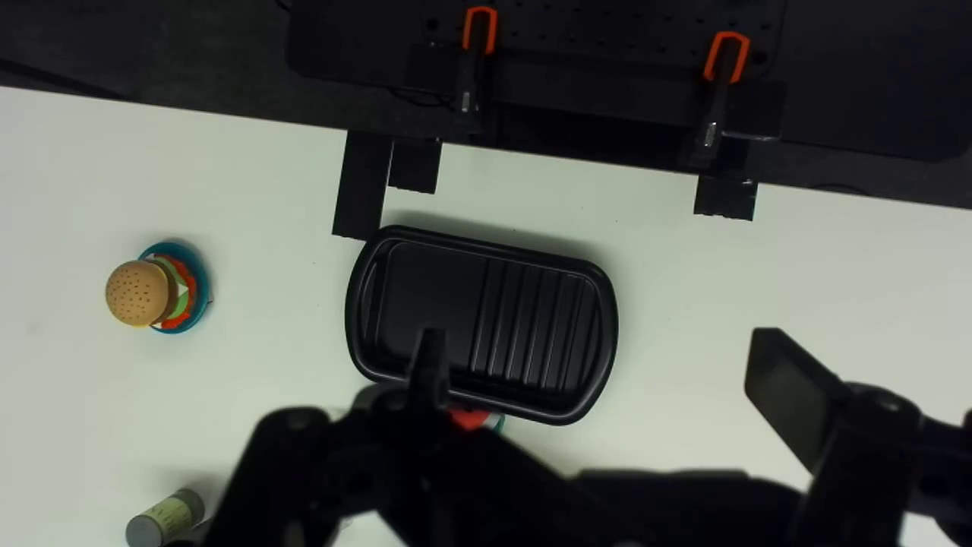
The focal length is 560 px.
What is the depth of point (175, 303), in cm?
57.8
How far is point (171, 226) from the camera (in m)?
0.610
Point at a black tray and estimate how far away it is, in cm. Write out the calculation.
Location: (521, 302)
Endpoints: (347, 294), (615, 352)
Size in the image = √((615 - 347)² + (352 - 294)²) = 274 px
Physical size ≈ 25.9 cm
Distance = focal length · physical size / size in the image = 560 · 25.9 / 274 = 52.9 cm
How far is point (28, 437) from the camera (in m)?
0.669
